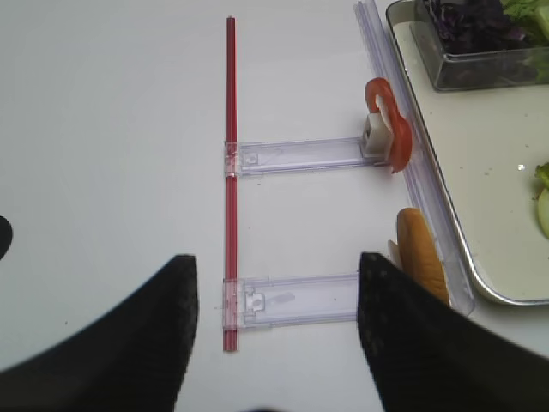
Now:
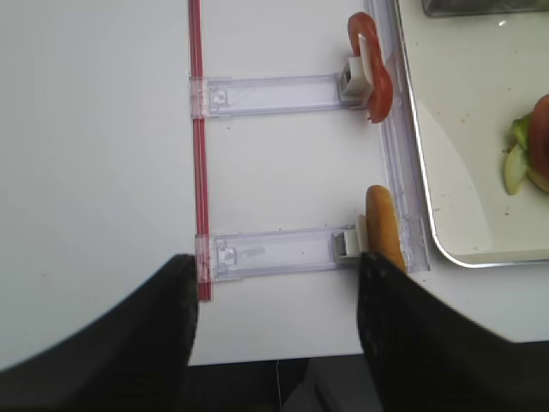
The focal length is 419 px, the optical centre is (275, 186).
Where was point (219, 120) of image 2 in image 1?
[250, 178]
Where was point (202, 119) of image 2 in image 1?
[234, 177]
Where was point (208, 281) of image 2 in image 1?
[234, 328]
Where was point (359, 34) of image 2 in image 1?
[377, 95]
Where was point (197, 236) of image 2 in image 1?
[225, 281]
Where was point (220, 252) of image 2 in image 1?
[248, 298]
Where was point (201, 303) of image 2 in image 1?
[226, 353]
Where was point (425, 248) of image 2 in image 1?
[469, 293]
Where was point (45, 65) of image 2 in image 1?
[98, 138]
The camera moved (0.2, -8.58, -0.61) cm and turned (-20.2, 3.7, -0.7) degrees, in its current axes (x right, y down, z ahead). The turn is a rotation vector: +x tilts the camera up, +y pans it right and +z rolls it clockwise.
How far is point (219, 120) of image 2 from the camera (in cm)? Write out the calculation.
In image 1: (250, 178)
Lens distortion: small
Without the rotation = (250, 178) rotated by (20.2, -3.7, 0.7) degrees = (221, 22)
Shift in y = 22 − 120 = -98 px
Pixels from centre = 22 − 186 = -164 px
Depth = (focal length × move down − pixels from centre × move ahead) / shift = (419 × (-8.58) − (-164) × (-0.61)) / (-98) = (-3595.02 − 100.04) / (-98) = -3695.06 / (-98) = 37.7 cm
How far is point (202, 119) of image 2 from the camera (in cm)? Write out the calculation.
In image 1: (234, 177)
Lens distortion: small
Without the rotation = (234, 177) rotated by (20.2, -3.7, 0.7) degrees = (203, 20)
Shift in y = 20 − 119 = -99 px
Pixels from centre = 20 − 186 = -166 px
Depth = (focal length × move down − pixels from centre × move ahead) / shift = (419 × (-8.58) − (-166) × (-0.61)) / (-99) = (-3595.02 − 101.26) / (-99) = -3696.28 / (-99) = 37.3 cm
